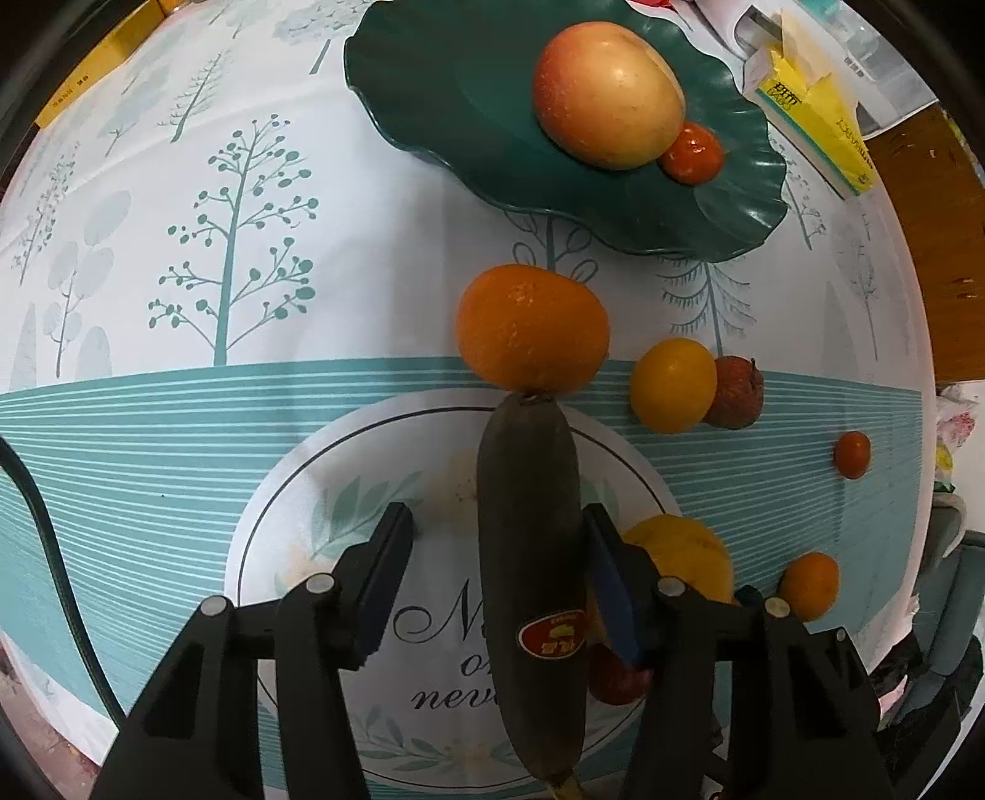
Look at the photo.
Estimate the width of the large orange located at column 532, row 329: is it below 10 cm?
A. Yes
B. No
=> A. Yes
Hey, in this wrist-cam shot, is the blackened banana located at column 529, row 553 down or up from the large orange located at column 532, row 329?
A. up
B. down
=> B. down
